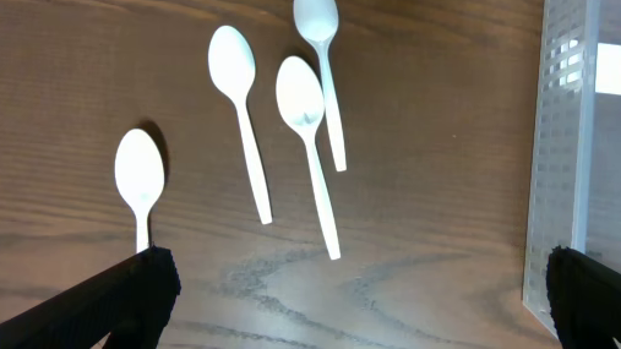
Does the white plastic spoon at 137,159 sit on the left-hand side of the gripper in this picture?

yes

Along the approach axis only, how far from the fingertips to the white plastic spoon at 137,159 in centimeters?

20.3 centimeters

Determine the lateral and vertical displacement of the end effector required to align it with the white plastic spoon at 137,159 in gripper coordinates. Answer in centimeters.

17.6 centimeters left / 8.9 centimeters down

